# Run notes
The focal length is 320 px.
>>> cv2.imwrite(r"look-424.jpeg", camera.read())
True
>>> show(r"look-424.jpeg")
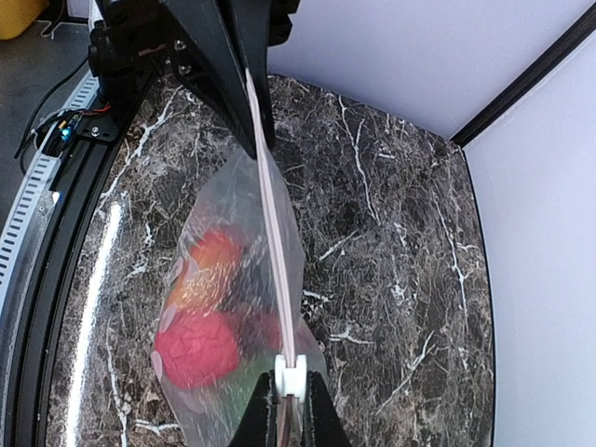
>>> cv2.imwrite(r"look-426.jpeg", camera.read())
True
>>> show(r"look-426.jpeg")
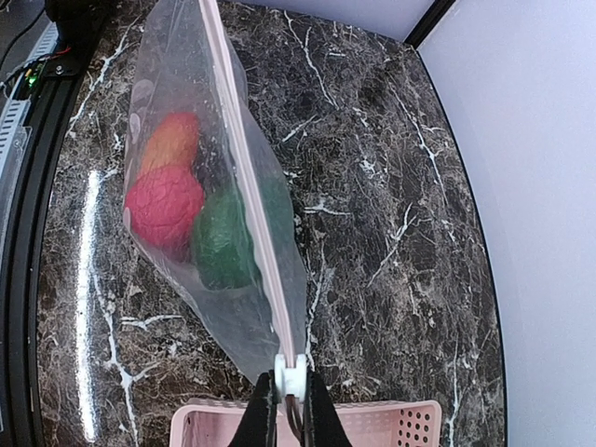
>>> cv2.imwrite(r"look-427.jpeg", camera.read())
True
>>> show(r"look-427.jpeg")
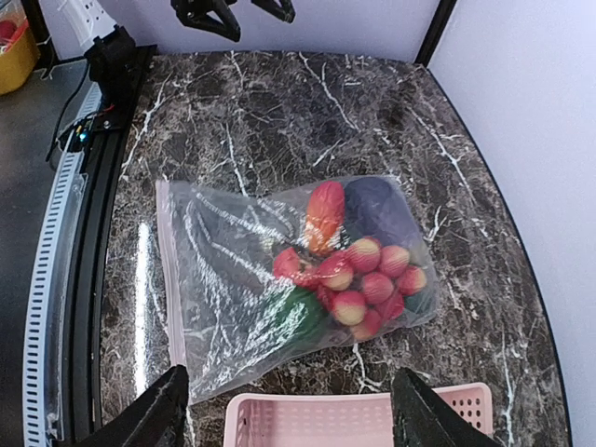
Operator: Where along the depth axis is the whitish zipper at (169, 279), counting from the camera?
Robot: That's 0.396 metres.
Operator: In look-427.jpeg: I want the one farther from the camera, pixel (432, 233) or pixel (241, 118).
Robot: Pixel (241, 118) is further.
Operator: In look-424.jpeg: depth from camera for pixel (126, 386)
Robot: It's about 0.303 metres away.
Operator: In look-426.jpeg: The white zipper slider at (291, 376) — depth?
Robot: Around 0.084 metres.
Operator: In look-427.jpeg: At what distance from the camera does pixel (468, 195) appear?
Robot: Looks like 0.533 metres.
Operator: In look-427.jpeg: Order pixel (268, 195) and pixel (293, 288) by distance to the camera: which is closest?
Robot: Pixel (293, 288), I think.
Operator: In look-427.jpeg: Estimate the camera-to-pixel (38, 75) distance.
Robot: Estimated at 0.579 metres.
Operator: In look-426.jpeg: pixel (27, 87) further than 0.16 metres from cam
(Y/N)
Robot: Y
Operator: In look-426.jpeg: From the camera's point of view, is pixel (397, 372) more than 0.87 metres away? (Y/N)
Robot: N
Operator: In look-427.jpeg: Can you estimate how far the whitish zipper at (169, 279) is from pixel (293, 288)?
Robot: It's about 0.164 metres.
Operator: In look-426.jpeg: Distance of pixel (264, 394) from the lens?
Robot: Its depth is about 0.078 metres.
